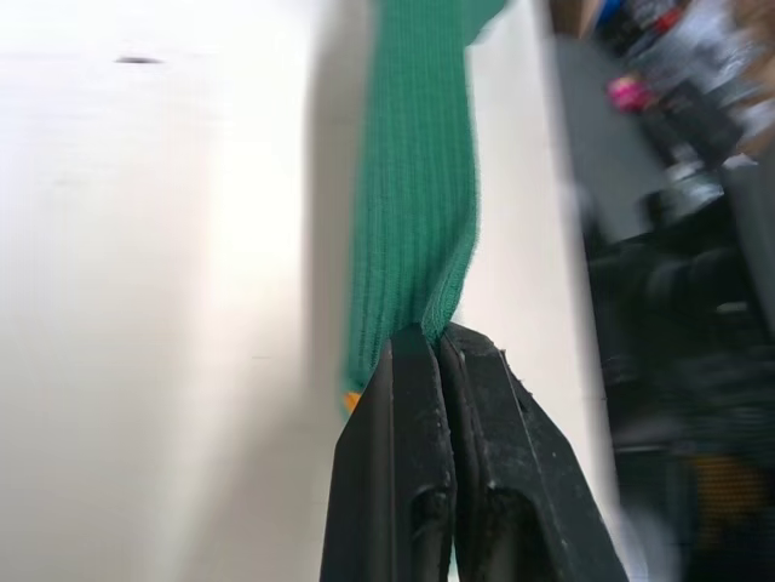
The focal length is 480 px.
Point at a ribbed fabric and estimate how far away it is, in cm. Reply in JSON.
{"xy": [412, 218], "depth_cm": 11.1}
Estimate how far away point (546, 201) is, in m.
0.20
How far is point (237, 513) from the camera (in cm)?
10.6
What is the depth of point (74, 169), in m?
0.12
